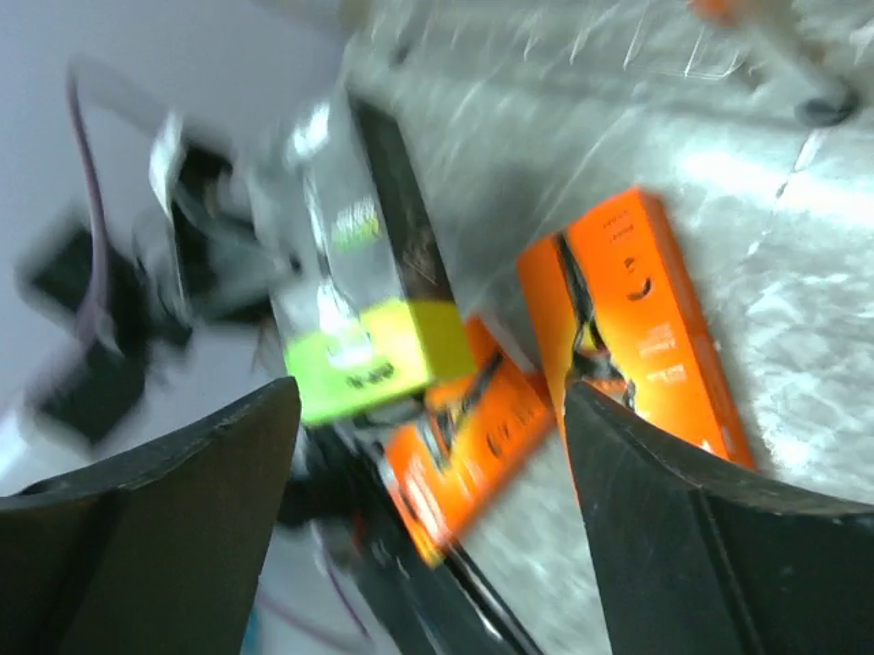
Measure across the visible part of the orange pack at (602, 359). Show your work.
True span ≈ 10.3 cm
Endpoints: (547, 378), (704, 324)
Span in pixels = √((704 − 547)² + (378 − 324)²) = 166 px
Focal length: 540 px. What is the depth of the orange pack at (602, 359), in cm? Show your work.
Depth = focal length × true span / span in pixels = 540 × 10.3 / 166 = 33.5 cm
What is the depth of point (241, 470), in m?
0.112
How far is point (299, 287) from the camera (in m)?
0.320
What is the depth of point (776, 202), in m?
0.271
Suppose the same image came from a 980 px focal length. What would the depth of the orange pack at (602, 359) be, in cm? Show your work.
Depth = focal length × true span / span in pixels = 980 × 10.3 / 166 = 60.8 cm
